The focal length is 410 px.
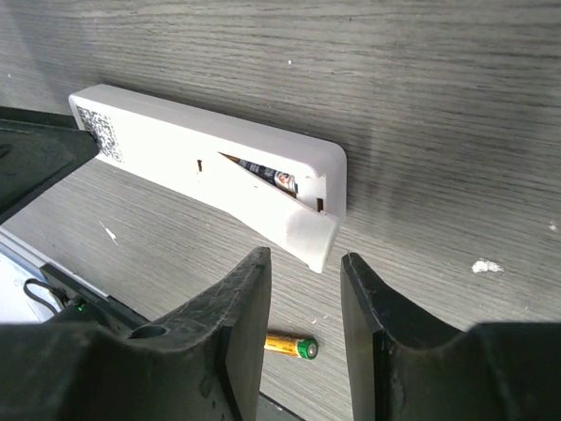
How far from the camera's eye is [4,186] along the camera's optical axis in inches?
7.62

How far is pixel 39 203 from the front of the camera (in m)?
0.398

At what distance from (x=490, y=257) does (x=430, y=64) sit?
6.7 centimetres

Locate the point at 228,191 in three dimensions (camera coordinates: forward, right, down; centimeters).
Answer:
(16.5, -2.0, -0.8)

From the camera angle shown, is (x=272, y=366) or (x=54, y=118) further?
(x=272, y=366)

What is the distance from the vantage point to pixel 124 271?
35.3cm

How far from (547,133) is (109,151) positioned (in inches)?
7.49

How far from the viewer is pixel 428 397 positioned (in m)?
0.048

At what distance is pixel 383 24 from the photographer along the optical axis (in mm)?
114

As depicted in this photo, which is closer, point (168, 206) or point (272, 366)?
point (168, 206)

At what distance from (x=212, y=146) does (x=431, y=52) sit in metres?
0.085

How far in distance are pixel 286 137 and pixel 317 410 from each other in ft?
0.663

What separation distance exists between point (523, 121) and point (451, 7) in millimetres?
36

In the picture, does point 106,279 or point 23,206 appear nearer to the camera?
point 23,206

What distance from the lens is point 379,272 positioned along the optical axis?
0.167 meters

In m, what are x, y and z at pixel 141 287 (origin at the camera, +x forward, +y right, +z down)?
(0.348, -0.115, 0.064)

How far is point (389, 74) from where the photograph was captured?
0.121 meters

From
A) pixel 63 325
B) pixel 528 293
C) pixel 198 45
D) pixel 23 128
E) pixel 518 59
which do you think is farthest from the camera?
pixel 23 128

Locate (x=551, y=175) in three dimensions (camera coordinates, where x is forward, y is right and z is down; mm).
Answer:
(106, 75, -10)

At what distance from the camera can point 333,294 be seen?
194 millimetres

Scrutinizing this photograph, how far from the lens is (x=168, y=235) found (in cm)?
26.7

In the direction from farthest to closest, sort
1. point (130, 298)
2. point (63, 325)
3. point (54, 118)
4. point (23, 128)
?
point (130, 298) > point (54, 118) > point (23, 128) > point (63, 325)

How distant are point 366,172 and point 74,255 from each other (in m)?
0.362
